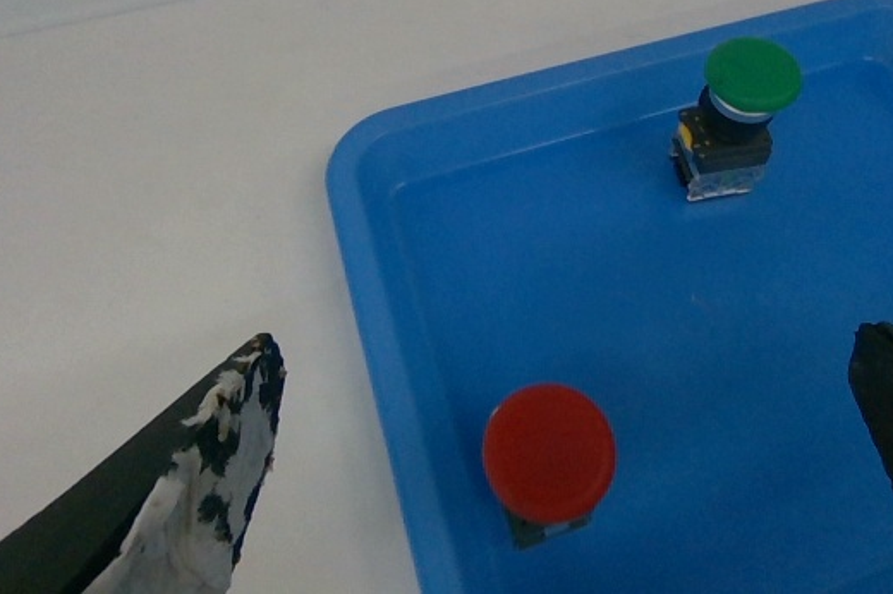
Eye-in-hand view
Toward the red button, does the shallow blue tray at (522, 237) need to move up or down in the image?
Answer: Down.
What is the depth of the red button relative to the shallow blue tray at (522, 237), as seen from the camera: farther or closer?
Answer: Closer.
Is the red button wider than what fits between fingers that open to 5.8 cm? Yes or no?
Answer: No.
